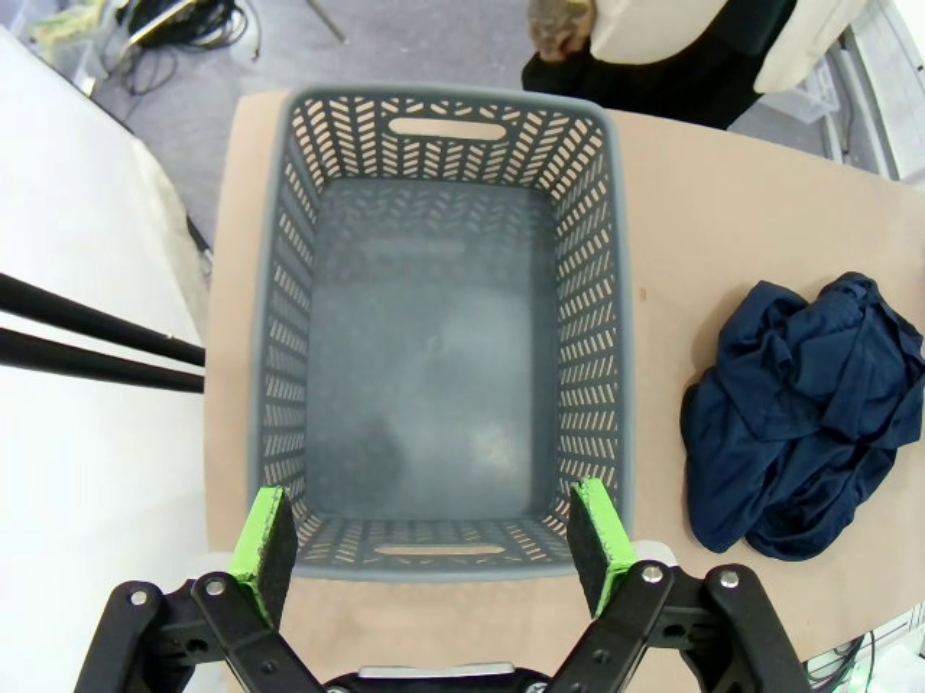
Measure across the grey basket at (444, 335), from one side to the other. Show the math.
Actual span: about 22.4 cm
Edges: (255, 333), (630, 333)
Span in the image = 630 - 255 = 375 px
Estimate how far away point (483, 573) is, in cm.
27.5
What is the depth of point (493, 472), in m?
0.411
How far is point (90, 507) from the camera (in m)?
0.544
